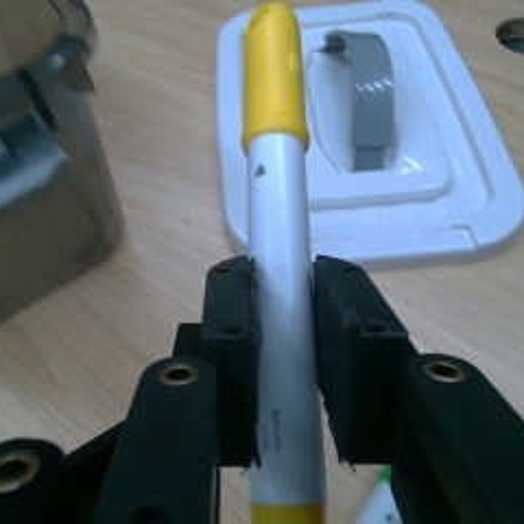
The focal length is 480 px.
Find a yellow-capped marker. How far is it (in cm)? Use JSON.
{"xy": [276, 110], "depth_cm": 13.1}
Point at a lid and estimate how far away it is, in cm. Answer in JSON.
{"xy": [418, 191], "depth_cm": 26.8}
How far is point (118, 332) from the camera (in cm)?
24.5
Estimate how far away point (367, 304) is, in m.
0.080
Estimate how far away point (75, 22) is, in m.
0.168
